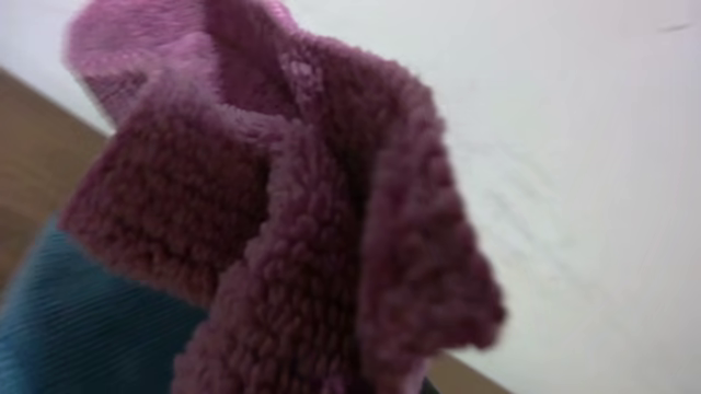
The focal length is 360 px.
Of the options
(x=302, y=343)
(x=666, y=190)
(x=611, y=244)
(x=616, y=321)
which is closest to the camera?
(x=302, y=343)

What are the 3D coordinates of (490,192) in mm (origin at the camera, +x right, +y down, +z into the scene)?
(112, -5, 291)

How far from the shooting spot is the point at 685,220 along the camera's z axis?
294 millimetres

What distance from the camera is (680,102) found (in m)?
0.24

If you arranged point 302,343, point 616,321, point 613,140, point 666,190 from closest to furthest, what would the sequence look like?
point 302,343 < point 613,140 < point 666,190 < point 616,321

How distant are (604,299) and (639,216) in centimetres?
10.7

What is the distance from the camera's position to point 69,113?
0.24 meters

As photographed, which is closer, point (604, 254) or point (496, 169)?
point (496, 169)

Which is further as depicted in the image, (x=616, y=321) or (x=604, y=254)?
(x=616, y=321)

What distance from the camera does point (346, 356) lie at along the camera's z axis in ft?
0.20

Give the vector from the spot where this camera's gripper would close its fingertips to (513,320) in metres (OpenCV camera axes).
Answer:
(0.173, 0.098, 0.285)

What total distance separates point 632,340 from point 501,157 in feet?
0.97

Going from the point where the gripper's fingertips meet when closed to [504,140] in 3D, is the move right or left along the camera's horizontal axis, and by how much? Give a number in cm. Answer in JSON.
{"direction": "right", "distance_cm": 11.4}

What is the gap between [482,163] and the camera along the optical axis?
0.28 meters

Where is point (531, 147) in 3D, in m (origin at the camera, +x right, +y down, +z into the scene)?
(0.134, -0.038, 0.266)

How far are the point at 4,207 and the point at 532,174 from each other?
0.34 metres

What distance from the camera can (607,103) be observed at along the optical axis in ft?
0.80

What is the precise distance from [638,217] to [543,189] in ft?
0.29

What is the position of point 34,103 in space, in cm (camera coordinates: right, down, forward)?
(-20.1, -6.0, 22.2)

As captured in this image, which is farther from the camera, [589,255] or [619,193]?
[589,255]

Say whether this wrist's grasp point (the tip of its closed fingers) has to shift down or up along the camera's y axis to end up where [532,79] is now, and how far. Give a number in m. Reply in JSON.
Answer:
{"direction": "up", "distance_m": 0.113}

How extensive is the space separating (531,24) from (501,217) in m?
0.15

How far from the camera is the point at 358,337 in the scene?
2.43 inches

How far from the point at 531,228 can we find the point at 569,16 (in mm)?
169

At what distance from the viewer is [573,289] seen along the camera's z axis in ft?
1.15

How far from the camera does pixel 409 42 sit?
226mm

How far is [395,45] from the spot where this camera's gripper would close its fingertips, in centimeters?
18.8
